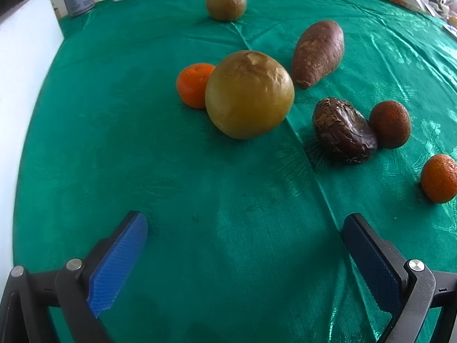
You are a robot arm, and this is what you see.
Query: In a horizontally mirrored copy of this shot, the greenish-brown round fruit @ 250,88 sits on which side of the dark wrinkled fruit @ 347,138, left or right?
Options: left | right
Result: right
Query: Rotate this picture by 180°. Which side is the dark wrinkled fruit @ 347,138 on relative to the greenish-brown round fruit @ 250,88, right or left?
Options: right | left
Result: left
